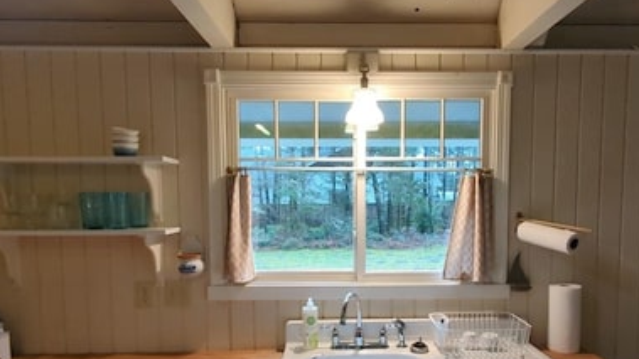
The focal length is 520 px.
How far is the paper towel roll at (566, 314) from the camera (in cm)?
209.0
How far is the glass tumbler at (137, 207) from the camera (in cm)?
203.5
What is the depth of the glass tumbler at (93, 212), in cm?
196.7
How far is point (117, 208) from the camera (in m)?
1.98
